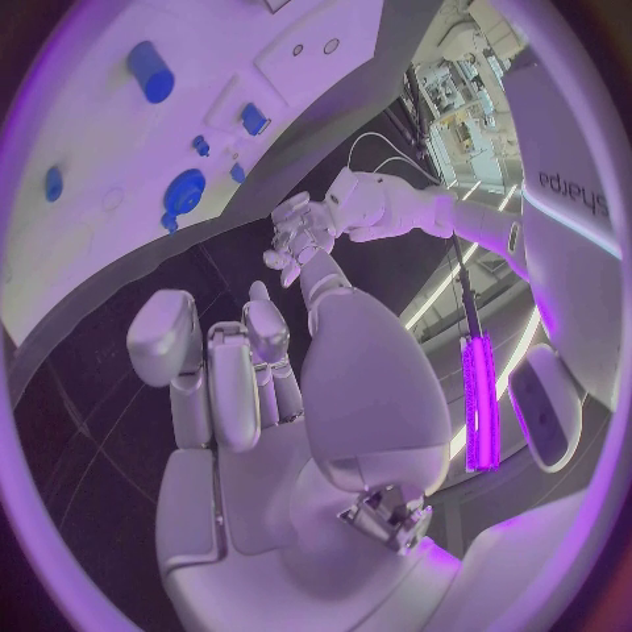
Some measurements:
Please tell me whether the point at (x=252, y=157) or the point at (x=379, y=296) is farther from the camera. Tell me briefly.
The point at (x=379, y=296) is more distant.
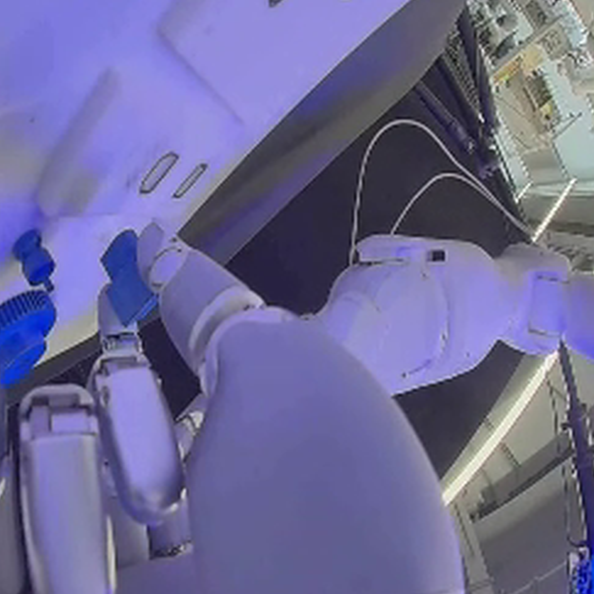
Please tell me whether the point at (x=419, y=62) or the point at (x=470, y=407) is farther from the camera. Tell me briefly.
The point at (x=470, y=407) is more distant.
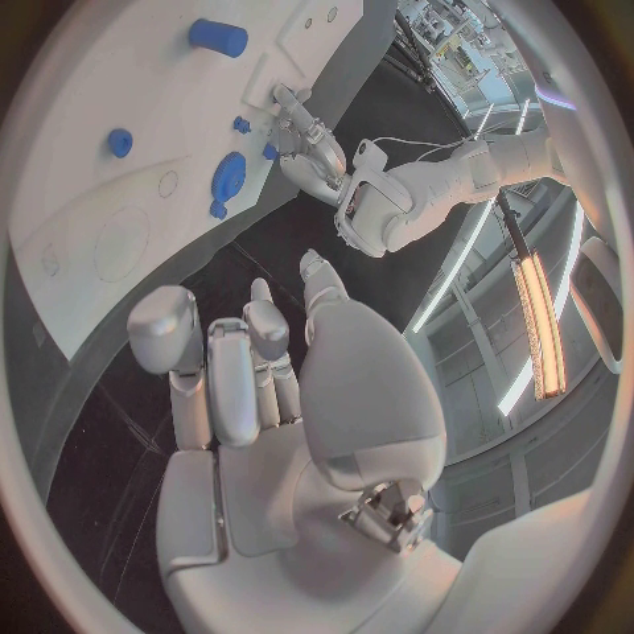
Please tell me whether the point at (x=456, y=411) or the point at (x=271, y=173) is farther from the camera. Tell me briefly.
The point at (x=456, y=411) is more distant.
